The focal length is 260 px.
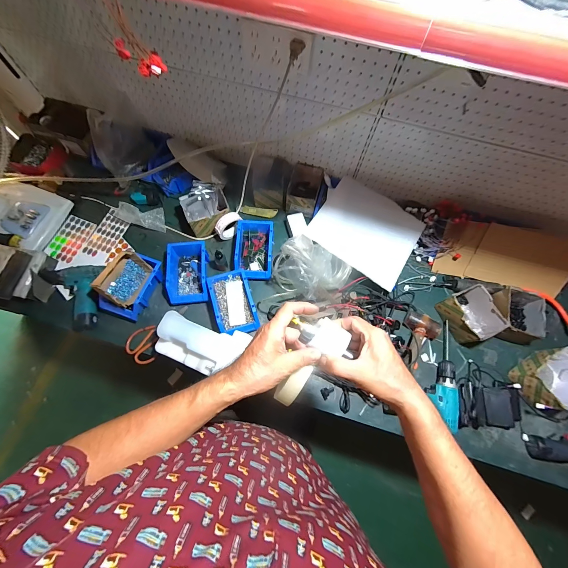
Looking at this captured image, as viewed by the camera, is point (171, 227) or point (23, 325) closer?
point (171, 227)

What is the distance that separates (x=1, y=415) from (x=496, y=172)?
7.749 feet

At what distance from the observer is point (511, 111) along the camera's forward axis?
0.595 m

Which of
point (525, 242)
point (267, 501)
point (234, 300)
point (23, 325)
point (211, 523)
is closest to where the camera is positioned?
point (211, 523)

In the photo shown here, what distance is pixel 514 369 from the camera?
77.4 centimetres

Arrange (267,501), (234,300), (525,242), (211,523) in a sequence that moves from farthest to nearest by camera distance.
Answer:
1. (525,242)
2. (234,300)
3. (267,501)
4. (211,523)

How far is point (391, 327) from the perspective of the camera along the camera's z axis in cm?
76.1

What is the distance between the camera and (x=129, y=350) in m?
0.752

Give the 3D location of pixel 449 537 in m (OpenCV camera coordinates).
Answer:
(0.188, 0.287, 0.294)

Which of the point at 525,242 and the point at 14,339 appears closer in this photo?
the point at 525,242

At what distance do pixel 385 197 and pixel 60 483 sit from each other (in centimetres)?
99.8

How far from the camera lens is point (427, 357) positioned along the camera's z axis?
2.557 feet

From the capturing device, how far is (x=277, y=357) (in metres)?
0.358

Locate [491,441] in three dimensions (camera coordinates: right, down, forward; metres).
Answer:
(0.579, 0.437, 0.723)

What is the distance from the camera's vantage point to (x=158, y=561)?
0.577ft

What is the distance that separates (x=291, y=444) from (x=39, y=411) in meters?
1.585

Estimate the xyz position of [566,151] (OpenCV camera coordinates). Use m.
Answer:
(0.691, -0.323, 0.635)

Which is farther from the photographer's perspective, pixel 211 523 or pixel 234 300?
pixel 234 300

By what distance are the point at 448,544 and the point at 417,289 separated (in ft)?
2.212

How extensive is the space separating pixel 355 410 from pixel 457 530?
0.445 metres

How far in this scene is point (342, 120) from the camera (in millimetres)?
726

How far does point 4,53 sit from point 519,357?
196.4cm

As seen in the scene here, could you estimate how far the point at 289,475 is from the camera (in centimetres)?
33.2
